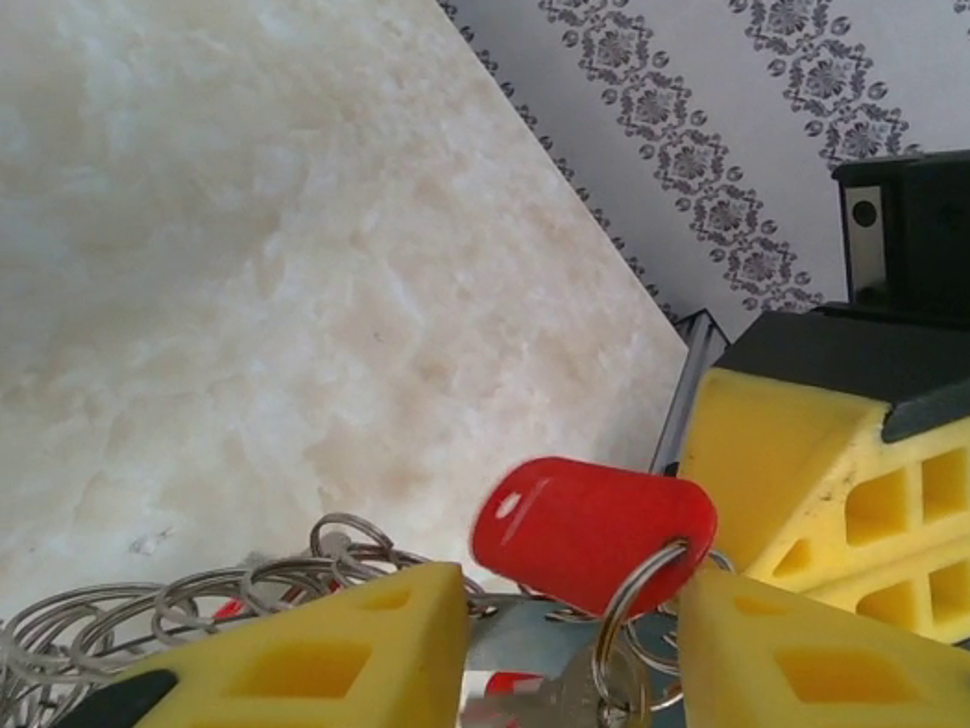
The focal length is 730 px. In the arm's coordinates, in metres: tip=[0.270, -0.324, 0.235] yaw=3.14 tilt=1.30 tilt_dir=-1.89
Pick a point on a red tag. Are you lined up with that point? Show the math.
Red tag: at (566, 527)
Spot straight below the gripper: (574, 600)
Error right in the picture ~ 0.000 m
Error up in the picture ~ 0.010 m
Picture right, in the arm's axes = (cos(yaw), sin(yaw)) = (cos(3.14), sin(3.14)) = (-1.000, 0.002)
Picture up, in the arm's axes = (-sin(yaw), cos(yaw)) = (-0.002, -1.000)
Move = error right * picture right + error up * picture up = 0.000 * (-1.000, 0.002) + 0.010 * (-0.002, -1.000) = (0.000, -0.010) m
Target = tip + move = (0.270, -0.324) + (0.000, -0.010) = (0.270, -0.334) m
Length of the move = sqrt(0.000**2 + (-0.010)**2) = 0.010 m
Lined up (within 0.02 m)? 0.010 < 0.02, so yes
